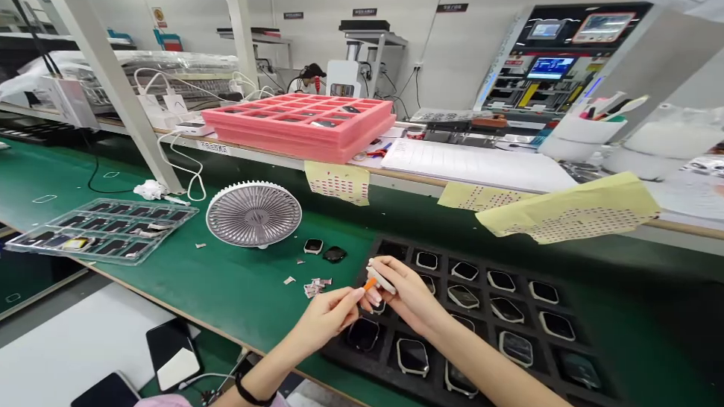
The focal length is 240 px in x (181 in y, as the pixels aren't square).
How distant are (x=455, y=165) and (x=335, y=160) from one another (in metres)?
0.219

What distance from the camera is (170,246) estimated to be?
0.469 meters

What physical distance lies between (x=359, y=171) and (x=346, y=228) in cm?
24.2

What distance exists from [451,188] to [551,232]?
178 millimetres

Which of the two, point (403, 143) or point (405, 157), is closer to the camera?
point (405, 157)

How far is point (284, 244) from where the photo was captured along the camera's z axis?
52.5cm

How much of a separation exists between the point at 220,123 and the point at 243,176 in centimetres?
74.6

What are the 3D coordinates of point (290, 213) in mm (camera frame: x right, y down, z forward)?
(-136, 24, 435)

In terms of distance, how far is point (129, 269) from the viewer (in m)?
0.406

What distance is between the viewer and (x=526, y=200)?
1.325ft

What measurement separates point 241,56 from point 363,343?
3.380 feet

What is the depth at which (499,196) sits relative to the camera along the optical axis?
41.3cm

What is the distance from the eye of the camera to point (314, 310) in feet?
0.932

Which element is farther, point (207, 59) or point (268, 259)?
point (207, 59)

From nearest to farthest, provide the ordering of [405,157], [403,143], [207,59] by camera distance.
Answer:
[405,157] → [403,143] → [207,59]

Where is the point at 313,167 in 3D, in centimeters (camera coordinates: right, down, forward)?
(-10.0, -9.8, 47.6)

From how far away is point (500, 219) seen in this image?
439 millimetres

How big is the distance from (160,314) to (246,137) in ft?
2.031

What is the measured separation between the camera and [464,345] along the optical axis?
0.918 feet

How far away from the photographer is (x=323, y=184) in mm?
500

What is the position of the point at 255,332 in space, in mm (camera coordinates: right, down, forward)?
(-169, 271, 357)

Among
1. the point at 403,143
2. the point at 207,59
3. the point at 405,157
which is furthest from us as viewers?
the point at 207,59

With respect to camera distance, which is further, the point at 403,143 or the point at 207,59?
the point at 207,59
